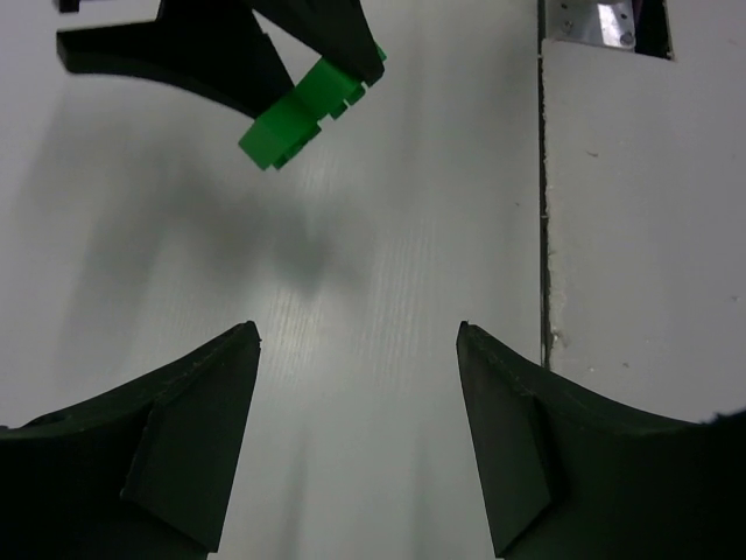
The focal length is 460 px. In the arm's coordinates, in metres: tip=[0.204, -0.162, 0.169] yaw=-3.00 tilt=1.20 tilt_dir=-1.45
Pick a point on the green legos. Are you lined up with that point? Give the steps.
Green legos: at (308, 112)
Going straight down, the gripper lands at: (353, 389)
Offset right in the picture ≈ -0.024 m
Offset up in the picture ≈ 0.117 m
Picture right, in the arm's axes = (cos(yaw), sin(yaw)) = (cos(-3.00), sin(-3.00)) = (-0.990, -0.141)
Picture up, in the arm's axes = (-sin(yaw), cos(yaw)) = (0.141, -0.990)
Move = offset right × picture right + offset up × picture up = -0.024 × (-0.990, -0.141) + 0.117 × (0.141, -0.990) = (0.040, -0.112) m
New position = tip + move = (0.204, -0.162) + (0.040, -0.112) = (0.244, -0.274) m
Length of the move = √(0.040² + (-0.112)²) = 0.119 m
Lined up (within 0.02 m)? 0.119 ≥ 0.02, so no
